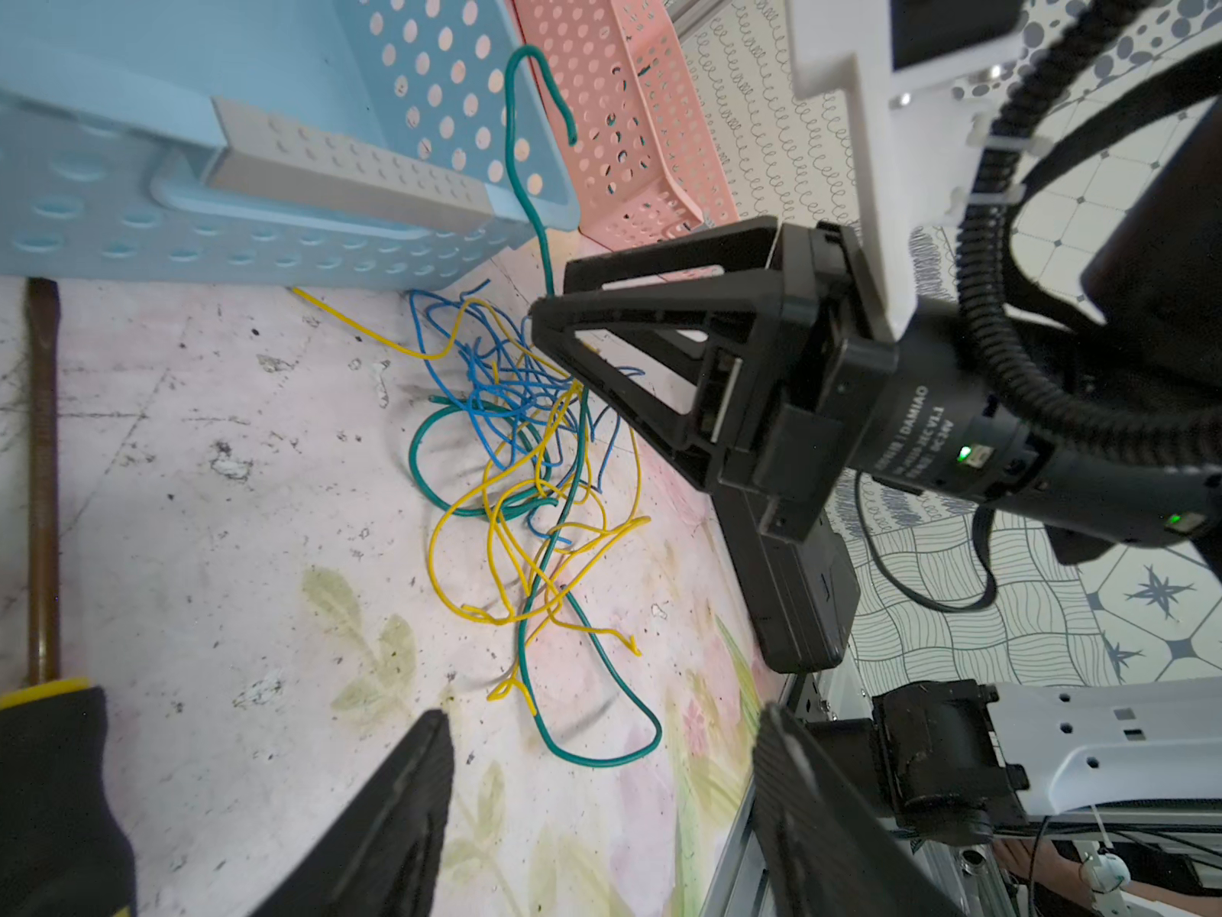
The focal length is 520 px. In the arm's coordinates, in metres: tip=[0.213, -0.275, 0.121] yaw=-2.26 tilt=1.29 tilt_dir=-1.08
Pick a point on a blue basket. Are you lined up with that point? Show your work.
Blue basket: pixel (51, 131)
Going straight down, the gripper lands at: (308, 777)
Error right in the picture ≈ -0.110 m
Error up in the picture ≈ 0.080 m
Picture right, in the arm's axes = (cos(yaw), sin(yaw)) = (cos(-2.26), sin(-2.26)) = (-0.636, -0.772)
Picture up, in the arm's axes = (-sin(yaw), cos(yaw)) = (0.772, -0.636)
Move = error right * picture right + error up * picture up = -0.110 * (-0.636, -0.772) + 0.080 * (0.772, -0.636) = (0.132, 0.034) m
Target = tip + move = (0.213, -0.275) + (0.132, 0.034) = (0.345, -0.241) m
Length of the move = sqrt(0.132^2 + 0.034^2) = 0.136 m
Lined up (within 0.02 m)? 0.136 >= 0.02, so no
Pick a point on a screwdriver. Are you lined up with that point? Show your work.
Screwdriver: pixel (51, 864)
Going straight down, the gripper lands at: (308, 777)
Error right in the picture ≈ -0.053 m
Error up in the picture ≈ -0.018 m
Picture right, in the arm's axes = (cos(yaw), sin(yaw)) = (cos(-2.26), sin(-2.26)) = (-0.636, -0.772)
Picture up, in the arm's axes = (-sin(yaw), cos(yaw)) = (0.772, -0.636)
Move = error right * picture right + error up * picture up = -0.053 * (-0.636, -0.772) + (-0.018) * (0.772, -0.636) = (0.020, 0.052) m
Target = tip + move = (0.213, -0.275) + (0.020, 0.052) = (0.233, -0.223) m
Length of the move = sqrt(0.020^2 + 0.052^2) = 0.056 m
Lined up (within 0.02 m)? 0.056 >= 0.02, so no
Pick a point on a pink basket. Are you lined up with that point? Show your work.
Pink basket: pixel (647, 173)
Going straight down, the gripper lands at: (308, 777)
Error right in the picture ≈ 0.088 m
Error up in the picture ≈ 0.350 m
Picture right, in the arm's axes = (cos(yaw), sin(yaw)) = (cos(-2.26), sin(-2.26)) = (-0.636, -0.772)
Picture up, in the arm's axes = (-sin(yaw), cos(yaw)) = (0.772, -0.636)
Move = error right * picture right + error up * picture up = 0.088 * (-0.636, -0.772) + 0.350 * (0.772, -0.636) = (0.214, -0.291) m
Target = tip + move = (0.213, -0.275) + (0.214, -0.291) = (0.427, -0.566) m
Length of the move = sqrt(0.214^2 + (-0.291)^2) = 0.361 m
Lined up (within 0.02 m)? 0.361 >= 0.02, so no
